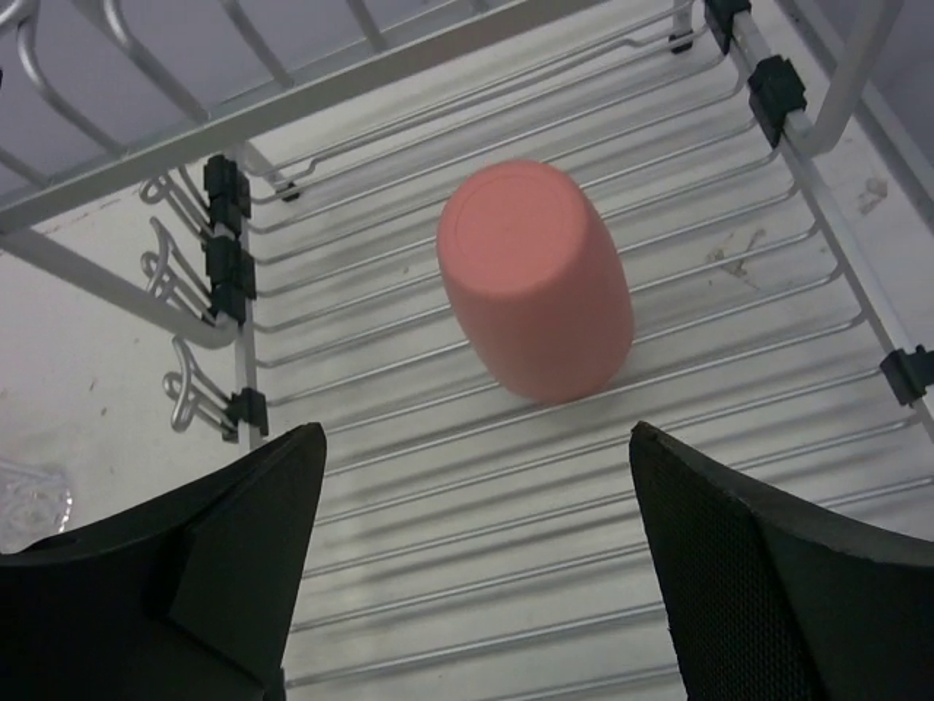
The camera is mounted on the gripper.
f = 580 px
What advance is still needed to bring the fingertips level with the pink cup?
5.6 centimeters
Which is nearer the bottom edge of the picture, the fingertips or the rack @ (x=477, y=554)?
the rack @ (x=477, y=554)
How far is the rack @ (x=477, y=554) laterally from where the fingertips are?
right: 0.1 centimeters
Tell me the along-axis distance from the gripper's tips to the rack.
3.4 centimeters
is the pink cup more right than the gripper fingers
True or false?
true
